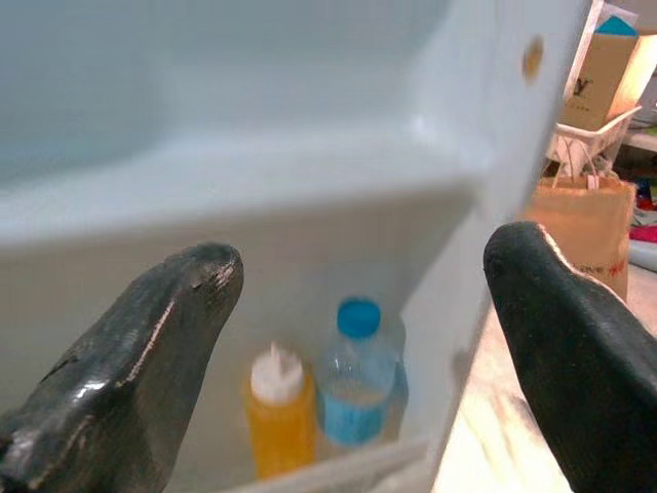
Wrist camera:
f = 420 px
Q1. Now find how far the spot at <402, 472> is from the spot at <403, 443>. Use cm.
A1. 3.1 cm

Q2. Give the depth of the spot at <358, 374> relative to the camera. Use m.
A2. 0.299 m

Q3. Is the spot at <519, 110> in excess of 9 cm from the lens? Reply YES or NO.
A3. YES

